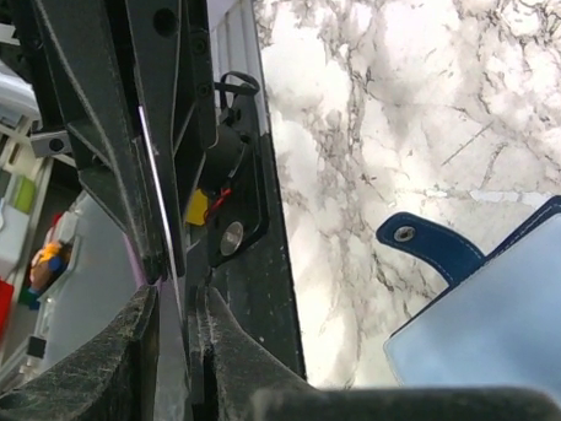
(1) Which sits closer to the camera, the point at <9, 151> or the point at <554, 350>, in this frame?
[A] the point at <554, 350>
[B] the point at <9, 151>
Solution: A
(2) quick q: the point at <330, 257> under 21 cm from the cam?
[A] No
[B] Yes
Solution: A
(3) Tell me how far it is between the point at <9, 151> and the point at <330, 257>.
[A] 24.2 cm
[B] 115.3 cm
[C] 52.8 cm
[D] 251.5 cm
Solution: D
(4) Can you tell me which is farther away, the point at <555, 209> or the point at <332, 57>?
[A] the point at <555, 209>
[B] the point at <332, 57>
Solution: B
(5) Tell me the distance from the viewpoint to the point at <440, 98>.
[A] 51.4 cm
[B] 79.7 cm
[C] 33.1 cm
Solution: C
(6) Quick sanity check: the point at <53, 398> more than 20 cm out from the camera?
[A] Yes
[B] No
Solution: B
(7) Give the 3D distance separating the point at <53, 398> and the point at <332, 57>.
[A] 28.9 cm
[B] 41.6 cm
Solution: B
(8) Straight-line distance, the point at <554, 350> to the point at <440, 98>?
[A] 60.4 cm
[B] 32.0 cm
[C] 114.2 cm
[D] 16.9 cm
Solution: D
